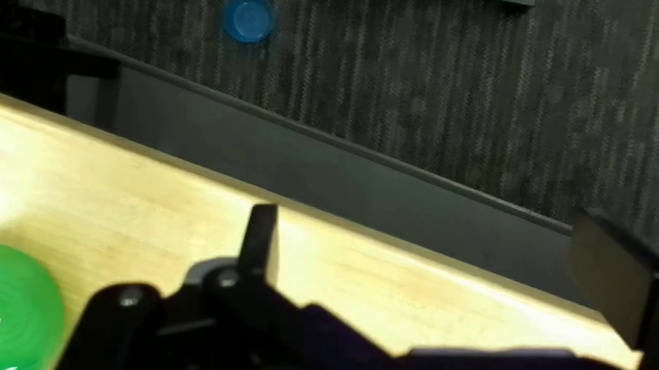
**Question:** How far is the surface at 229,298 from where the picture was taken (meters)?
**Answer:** Roughly 0.108 m.

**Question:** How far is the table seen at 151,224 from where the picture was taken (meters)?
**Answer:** Roughly 0.347 m.

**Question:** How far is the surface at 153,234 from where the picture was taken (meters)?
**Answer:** Roughly 0.348 m.

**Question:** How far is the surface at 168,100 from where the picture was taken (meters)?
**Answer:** Roughly 1.319 m.

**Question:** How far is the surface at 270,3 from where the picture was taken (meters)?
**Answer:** Roughly 1.319 m.

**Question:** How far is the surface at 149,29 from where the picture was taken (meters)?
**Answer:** Roughly 1.365 m.

